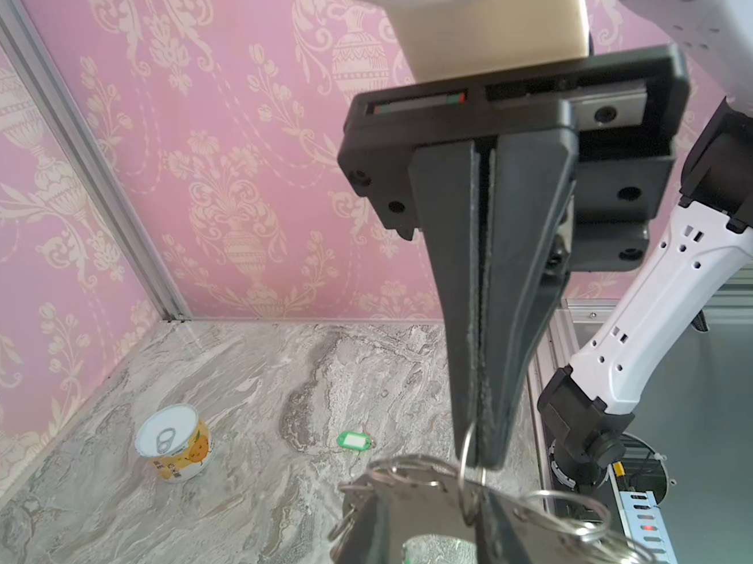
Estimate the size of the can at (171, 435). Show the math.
Physical size ≈ 9.5 cm
Edges: (152, 415), (202, 468)
Apparent size = √((202 - 152)² + (468 - 415)²) = 73 px
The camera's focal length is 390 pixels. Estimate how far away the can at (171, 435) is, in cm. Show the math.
Distance = focal length · physical size / apparent size = 390 · 9.5 / 73 = 50.8 cm
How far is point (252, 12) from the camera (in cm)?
51.7
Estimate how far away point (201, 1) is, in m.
0.513
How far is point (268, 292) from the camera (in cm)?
79.4
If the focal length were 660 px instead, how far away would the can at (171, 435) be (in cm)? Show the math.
Distance = focal length · physical size / apparent size = 660 · 9.5 / 73 = 85.9 cm
